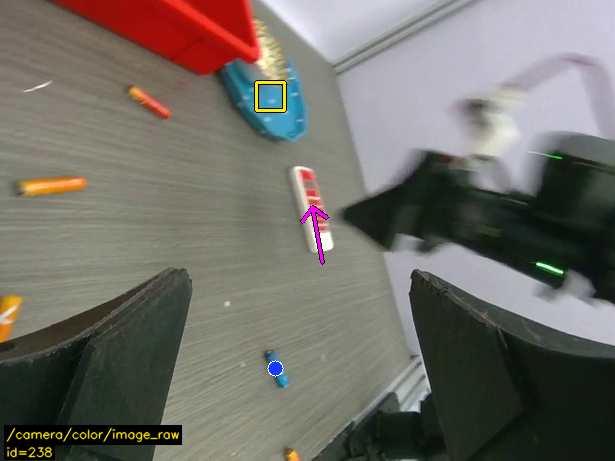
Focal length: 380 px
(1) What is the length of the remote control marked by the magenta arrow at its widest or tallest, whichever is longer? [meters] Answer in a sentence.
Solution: I'd put the remote control marked by the magenta arrow at 0.134 metres.
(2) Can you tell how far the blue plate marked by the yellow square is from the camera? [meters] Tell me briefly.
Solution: Roughly 0.564 metres from the viewpoint.
